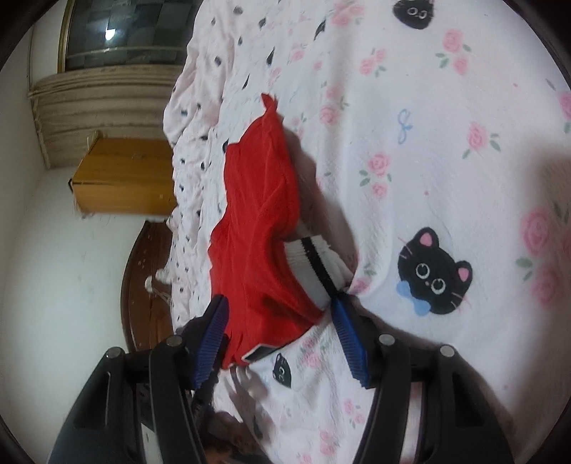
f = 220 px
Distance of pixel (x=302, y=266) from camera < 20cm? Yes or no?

yes

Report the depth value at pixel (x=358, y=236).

10.0cm

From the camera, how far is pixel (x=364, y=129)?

9.3cm

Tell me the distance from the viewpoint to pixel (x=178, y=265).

121.7cm

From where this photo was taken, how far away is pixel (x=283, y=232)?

11.5cm

